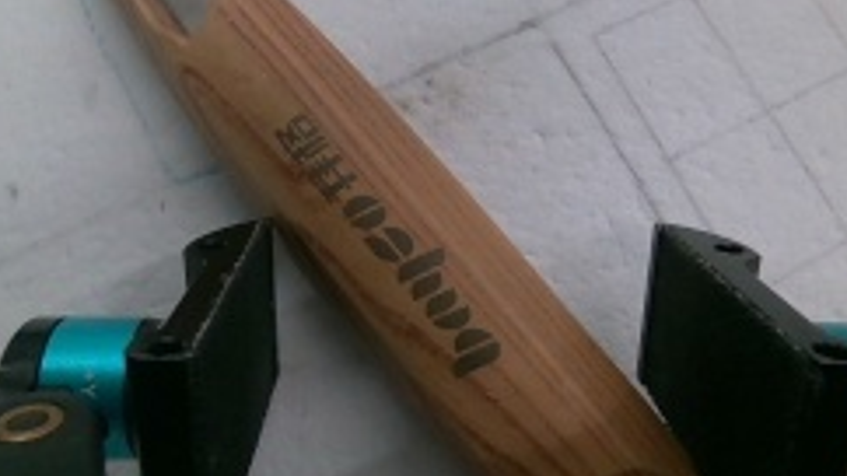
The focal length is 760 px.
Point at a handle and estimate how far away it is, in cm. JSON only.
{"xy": [519, 386], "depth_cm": 8.9}
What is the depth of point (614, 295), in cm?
11.3
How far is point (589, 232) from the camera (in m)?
0.115
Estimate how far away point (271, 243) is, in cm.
9.9
